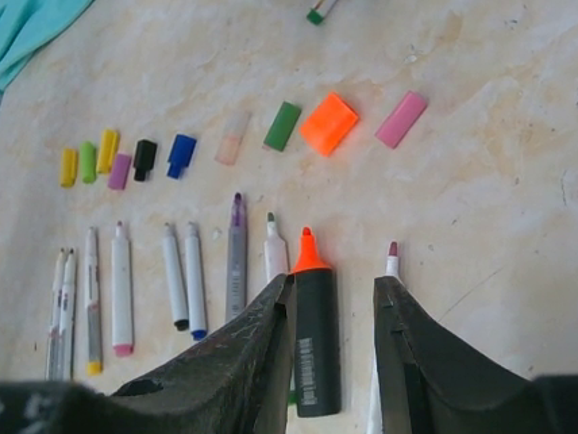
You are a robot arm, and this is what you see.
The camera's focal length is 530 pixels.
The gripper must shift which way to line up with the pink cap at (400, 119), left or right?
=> right
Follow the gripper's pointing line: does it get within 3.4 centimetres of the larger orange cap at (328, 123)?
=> nope
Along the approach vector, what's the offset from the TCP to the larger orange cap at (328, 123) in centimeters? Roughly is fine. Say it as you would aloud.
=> sixteen centimetres
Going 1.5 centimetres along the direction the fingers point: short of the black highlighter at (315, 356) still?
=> yep
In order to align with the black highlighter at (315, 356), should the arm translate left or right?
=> left
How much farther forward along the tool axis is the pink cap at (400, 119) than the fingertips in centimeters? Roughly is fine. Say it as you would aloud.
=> fourteen centimetres
